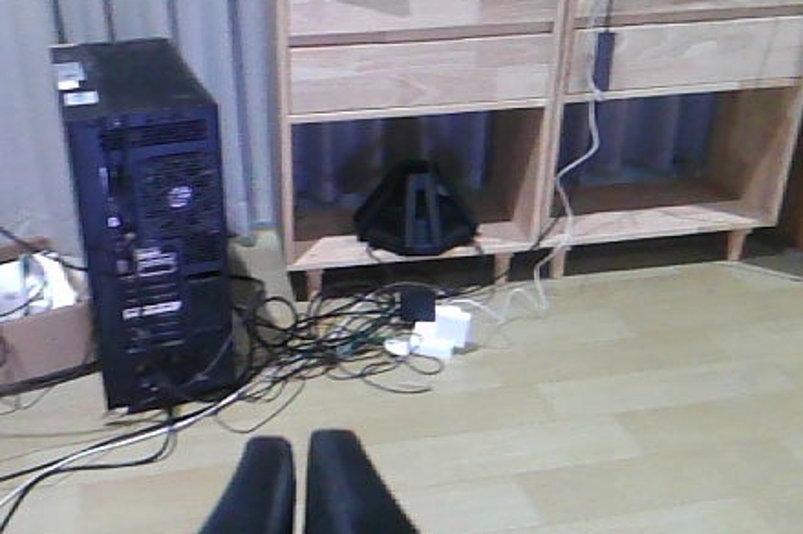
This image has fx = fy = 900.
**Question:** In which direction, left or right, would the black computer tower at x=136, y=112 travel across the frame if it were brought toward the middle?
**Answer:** Right

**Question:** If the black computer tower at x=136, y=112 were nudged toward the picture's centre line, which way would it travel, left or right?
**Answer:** Right

